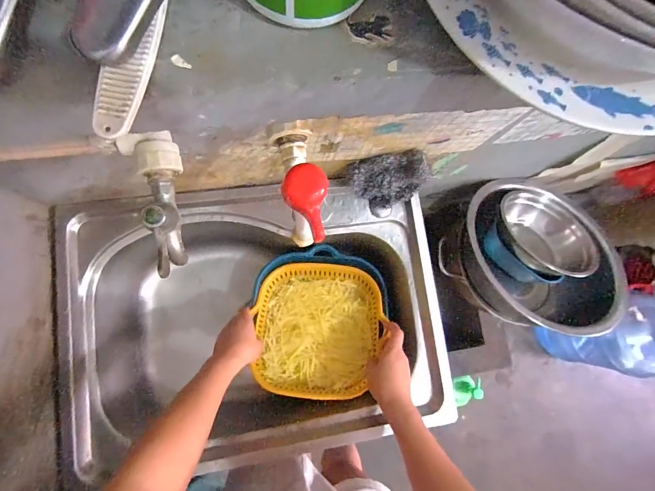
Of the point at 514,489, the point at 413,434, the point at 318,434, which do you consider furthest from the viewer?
the point at 514,489

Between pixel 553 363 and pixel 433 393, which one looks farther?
pixel 553 363

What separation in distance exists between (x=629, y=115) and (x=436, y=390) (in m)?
0.51

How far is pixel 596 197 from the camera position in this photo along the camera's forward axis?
0.98 metres

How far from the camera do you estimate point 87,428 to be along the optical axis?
1.631 ft

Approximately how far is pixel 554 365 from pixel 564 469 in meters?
0.50

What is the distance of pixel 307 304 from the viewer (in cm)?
66.5

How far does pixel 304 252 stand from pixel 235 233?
0.571 feet

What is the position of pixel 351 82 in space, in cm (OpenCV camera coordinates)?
(1.1, -7.7, 15.8)

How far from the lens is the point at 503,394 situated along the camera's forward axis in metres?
1.39

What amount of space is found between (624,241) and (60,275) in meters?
1.39

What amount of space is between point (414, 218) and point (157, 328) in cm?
52.6

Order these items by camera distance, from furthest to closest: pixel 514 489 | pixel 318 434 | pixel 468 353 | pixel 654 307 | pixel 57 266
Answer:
1. pixel 514 489
2. pixel 654 307
3. pixel 468 353
4. pixel 318 434
5. pixel 57 266

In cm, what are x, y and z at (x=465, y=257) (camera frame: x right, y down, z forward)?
(30.7, 2.7, 74.2)

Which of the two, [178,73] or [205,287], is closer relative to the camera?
[178,73]

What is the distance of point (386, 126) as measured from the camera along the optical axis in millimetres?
410

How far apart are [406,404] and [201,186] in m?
0.44

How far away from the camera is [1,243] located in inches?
16.06

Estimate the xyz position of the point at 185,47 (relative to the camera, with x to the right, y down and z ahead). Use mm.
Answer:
(-64, -89, 150)

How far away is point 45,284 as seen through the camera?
48.1cm

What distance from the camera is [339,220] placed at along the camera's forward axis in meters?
0.58

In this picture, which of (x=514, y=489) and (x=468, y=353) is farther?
(x=514, y=489)

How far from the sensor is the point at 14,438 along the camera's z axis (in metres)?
0.41
